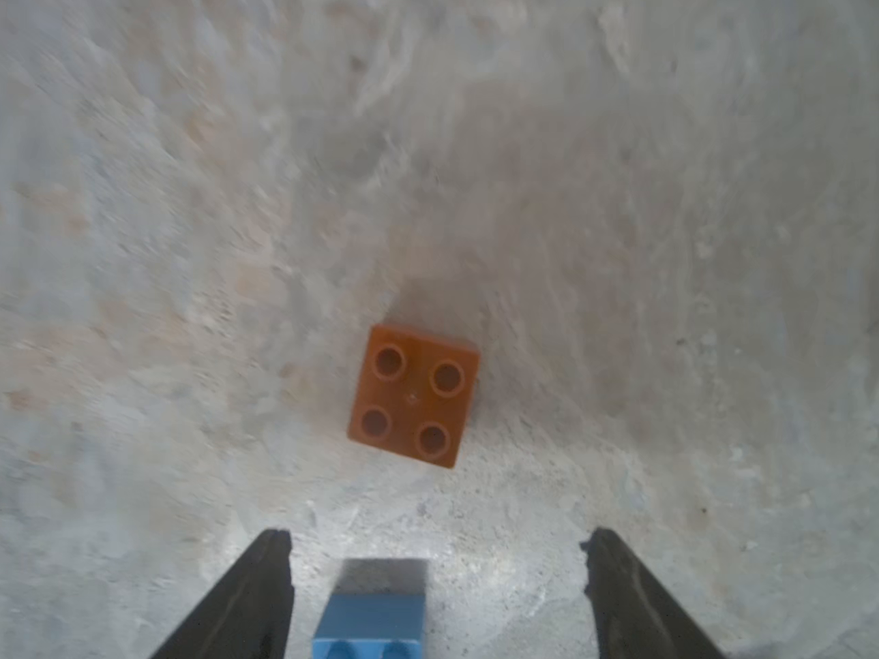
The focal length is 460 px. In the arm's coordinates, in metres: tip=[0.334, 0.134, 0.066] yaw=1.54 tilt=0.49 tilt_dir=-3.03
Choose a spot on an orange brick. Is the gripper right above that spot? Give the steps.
Orange brick: at (412, 394)
Spot straight below the gripper: (450, 456)
Gap right in the picture ≈ -0.010 m
Gap up in the picture ≈ 0.023 m
Picture right, in the arm's axes = (cos(yaw), sin(yaw)) = (cos(1.54), sin(1.54)) = (0.031, 1.000)
Picture up, in the arm's axes = (-sin(yaw), cos(yaw)) = (-1.000, 0.031)
Move = gap right × picture right + gap up × picture up = -0.010 × (0.031, 1.000) + 0.023 × (-1.000, 0.031) = (-0.023, -0.009) m
New position = tip + move = (0.334, 0.134) + (-0.023, -0.009) = (0.311, 0.125) m
Length of the move = √((-0.023)² + (-0.009)²) = 0.025 m
Lined up (within 0.02 m)? 0.025 ≥ 0.02, so no
